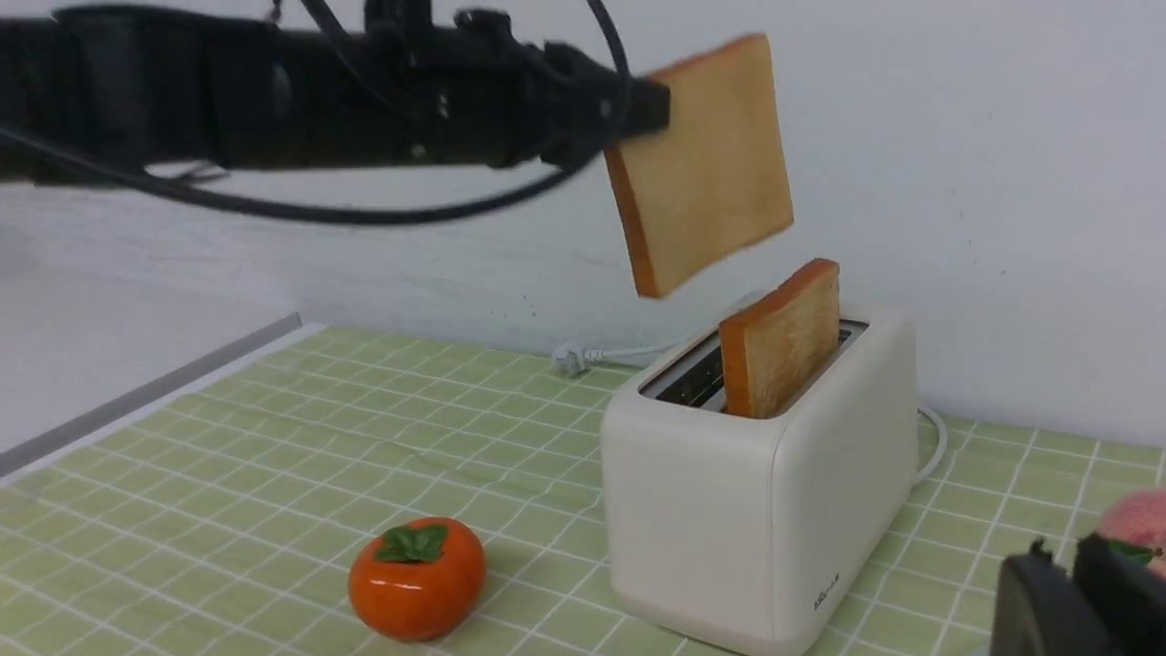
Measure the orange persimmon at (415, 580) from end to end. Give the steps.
Actual size ≈ 8.7 cm
Edge pixels: (369, 627), (468, 528)
Apparent size = √((468 − 369)² + (627 − 528)²) = 140 px
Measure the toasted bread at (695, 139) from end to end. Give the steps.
Actual size ≈ 11.0 cm
Edge pixels: (678, 62), (723, 257)
Apparent size = √((723 − 678)² + (257 − 62)²) = 200 px
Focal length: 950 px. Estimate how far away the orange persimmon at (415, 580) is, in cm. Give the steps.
Depth = focal length × actual size ÷ apparent size = 950 × 8.7 ÷ 140 = 59.0 cm
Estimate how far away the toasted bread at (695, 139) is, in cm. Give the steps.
Depth = focal length × actual size ÷ apparent size = 950 × 11.0 ÷ 200 = 52.2 cm
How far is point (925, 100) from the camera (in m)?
0.74
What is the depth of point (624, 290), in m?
0.97
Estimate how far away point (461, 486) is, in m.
0.81
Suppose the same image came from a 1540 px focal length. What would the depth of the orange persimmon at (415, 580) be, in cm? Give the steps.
Depth = focal length × actual size ÷ apparent size = 1540 × 8.7 ÷ 140 = 95.7 cm
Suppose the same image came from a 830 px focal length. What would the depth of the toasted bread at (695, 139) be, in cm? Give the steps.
Depth = focal length × actual size ÷ apparent size = 830 × 11.0 ÷ 200 = 45.6 cm
